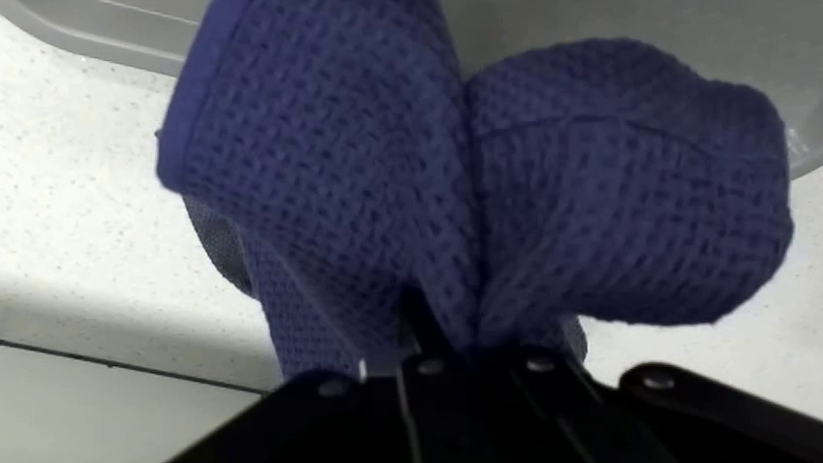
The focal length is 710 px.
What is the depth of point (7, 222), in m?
0.42
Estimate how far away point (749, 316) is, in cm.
46.3
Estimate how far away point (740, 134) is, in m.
0.14
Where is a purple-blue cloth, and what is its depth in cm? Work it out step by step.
Location: (558, 189)
Edges: (160, 155), (777, 113)
Span in the image = √((777 − 160)² + (155 − 113)²) = 618 px
Physical span ≈ 12.4 cm
Distance from the camera = focal length × physical span ÷ span in the image = 710 × 12.4 ÷ 618 = 14.2 cm
